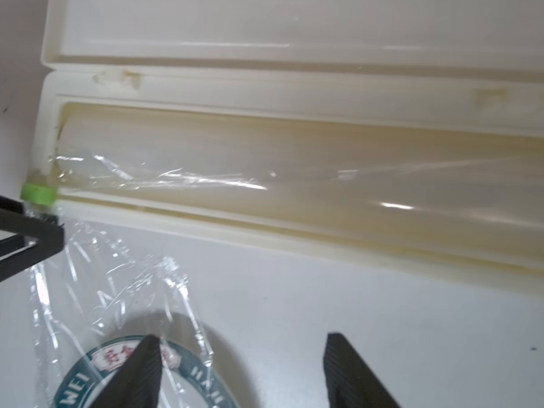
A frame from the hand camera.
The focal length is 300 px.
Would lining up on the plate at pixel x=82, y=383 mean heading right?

no

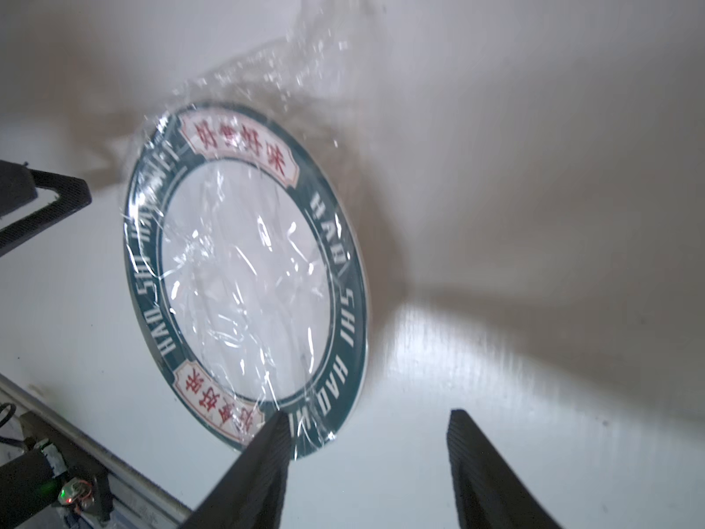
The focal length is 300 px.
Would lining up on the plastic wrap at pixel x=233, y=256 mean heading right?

no

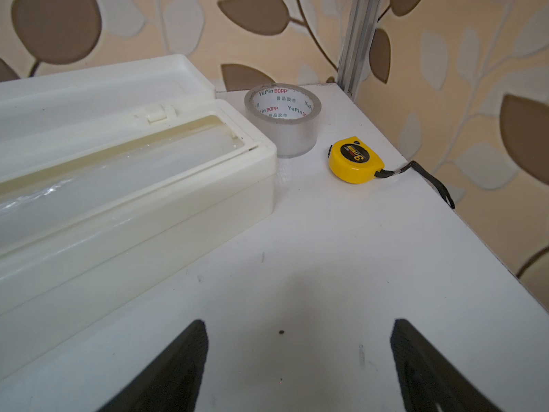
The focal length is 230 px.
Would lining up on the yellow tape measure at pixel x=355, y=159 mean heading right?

yes

